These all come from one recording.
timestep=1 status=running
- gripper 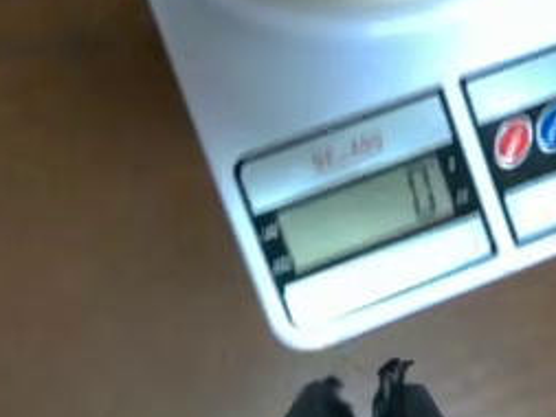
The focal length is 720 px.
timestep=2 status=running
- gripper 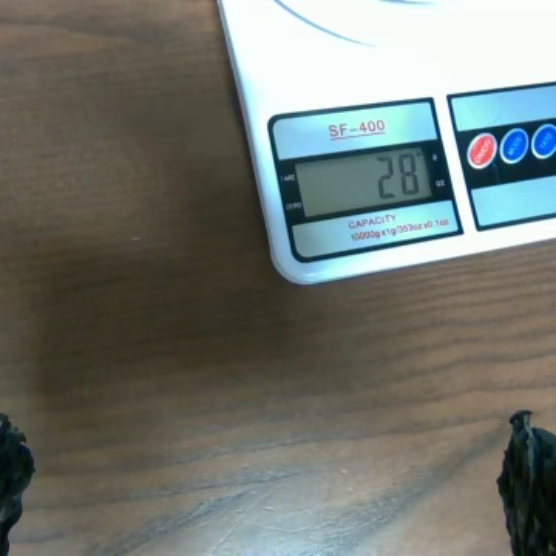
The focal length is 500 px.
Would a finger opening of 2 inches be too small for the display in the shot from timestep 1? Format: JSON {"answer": false}
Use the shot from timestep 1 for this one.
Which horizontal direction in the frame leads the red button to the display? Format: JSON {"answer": "left"}
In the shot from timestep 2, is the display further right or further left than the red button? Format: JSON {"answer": "left"}
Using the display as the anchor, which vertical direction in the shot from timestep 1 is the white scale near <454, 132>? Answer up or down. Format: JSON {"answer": "up"}
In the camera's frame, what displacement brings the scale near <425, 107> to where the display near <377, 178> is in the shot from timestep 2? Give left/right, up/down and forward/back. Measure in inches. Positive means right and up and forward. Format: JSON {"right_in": -0.8, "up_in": -1.1, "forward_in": -0.2}
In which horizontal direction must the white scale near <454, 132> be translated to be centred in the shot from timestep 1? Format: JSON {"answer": "left"}
